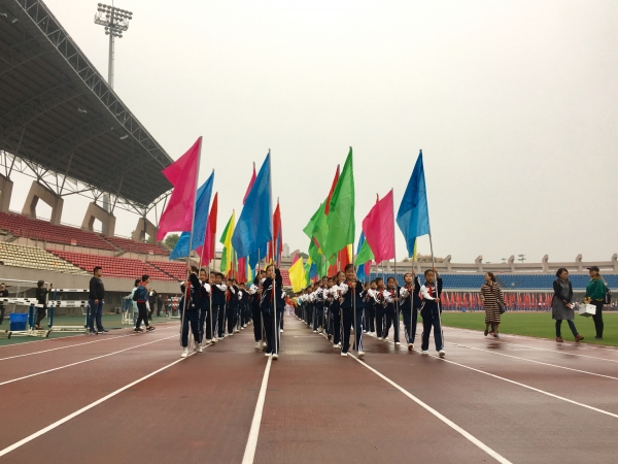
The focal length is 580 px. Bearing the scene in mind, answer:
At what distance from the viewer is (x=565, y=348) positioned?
14500 millimetres

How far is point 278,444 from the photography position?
488 cm

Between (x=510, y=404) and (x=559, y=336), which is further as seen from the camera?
(x=559, y=336)

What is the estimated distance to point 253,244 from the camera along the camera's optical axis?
1384cm

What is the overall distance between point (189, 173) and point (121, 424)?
356 inches

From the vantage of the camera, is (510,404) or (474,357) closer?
(510,404)

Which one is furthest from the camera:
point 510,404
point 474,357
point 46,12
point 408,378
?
point 46,12

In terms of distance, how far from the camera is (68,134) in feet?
138

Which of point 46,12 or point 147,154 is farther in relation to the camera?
point 147,154

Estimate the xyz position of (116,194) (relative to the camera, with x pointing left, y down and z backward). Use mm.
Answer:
(16889, -3305, -50969)

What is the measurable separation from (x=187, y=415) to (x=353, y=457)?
2304mm

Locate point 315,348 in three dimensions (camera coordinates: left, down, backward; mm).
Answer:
(-173, 2994, -14977)

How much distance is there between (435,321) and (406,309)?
2296mm

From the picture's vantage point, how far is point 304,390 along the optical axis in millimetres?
7746

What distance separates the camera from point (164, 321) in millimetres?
32625

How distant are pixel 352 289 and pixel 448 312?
1820 inches

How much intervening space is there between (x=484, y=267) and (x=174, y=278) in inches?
1706

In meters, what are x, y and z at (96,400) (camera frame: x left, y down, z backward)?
(2.56, 2.03, -6.98)

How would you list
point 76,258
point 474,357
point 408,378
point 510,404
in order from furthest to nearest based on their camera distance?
point 76,258 → point 474,357 → point 408,378 → point 510,404

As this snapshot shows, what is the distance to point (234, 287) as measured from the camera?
1889 cm

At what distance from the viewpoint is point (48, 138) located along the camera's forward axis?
42.1 metres

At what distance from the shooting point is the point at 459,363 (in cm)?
1111

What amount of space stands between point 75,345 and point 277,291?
6.11m
